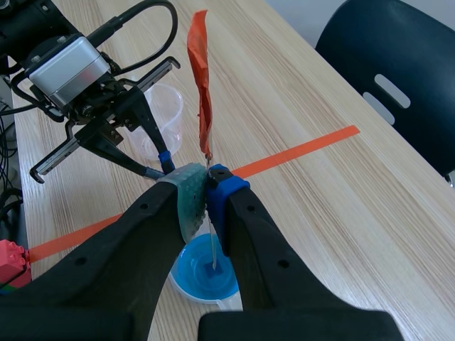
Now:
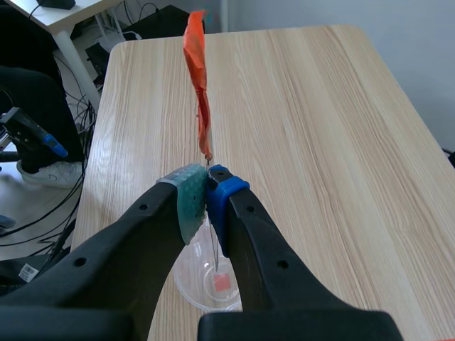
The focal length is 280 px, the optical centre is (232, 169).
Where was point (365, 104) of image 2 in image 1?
[241, 15]
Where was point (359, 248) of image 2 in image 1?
[257, 101]
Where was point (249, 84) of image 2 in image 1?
[145, 17]
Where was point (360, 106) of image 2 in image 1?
[239, 17]
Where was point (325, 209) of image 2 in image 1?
[228, 85]
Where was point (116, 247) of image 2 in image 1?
on the gripper
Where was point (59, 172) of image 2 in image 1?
out of view
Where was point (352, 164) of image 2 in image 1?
[240, 54]
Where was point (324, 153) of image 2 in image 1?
[218, 52]
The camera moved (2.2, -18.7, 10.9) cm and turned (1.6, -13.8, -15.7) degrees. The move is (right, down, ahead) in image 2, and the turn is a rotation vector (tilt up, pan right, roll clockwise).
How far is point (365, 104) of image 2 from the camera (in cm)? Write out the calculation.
In image 1: (241, 15)
Lens distortion: small
Without the rotation = (241, 15) rotated by (-1.6, 13.8, 15.7) degrees = (352, 35)
Shift in y = 35 - 104 = -69 px
Pixels from centre = 35 - 169 = -134 px
Depth = (focal length × move down - pixels from centre × move ahead) / shift = (280 × (-18.7) - (-134) × 10.9) / (-69) = (-5236 - (-1460.6)) / (-69) = -3775.4 / (-69) = 54.7 cm
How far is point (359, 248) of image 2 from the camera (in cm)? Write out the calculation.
In image 1: (257, 101)
Lens distortion: small
Without the rotation = (257, 101) rotated by (-1.6, 13.8, 15.7) degrees = (345, 125)
Shift in y = 125 - 248 = -123 px
Pixels from centre = 125 - 169 = -44 px
Depth = (focal length × move down - pixels from centre × move ahead) / shift = (280 × (-18.7) - (-44) × 10.9) / (-123) = (-5236 - (-479.6)) / (-123) = -4756.4 / (-123) = 38.7 cm
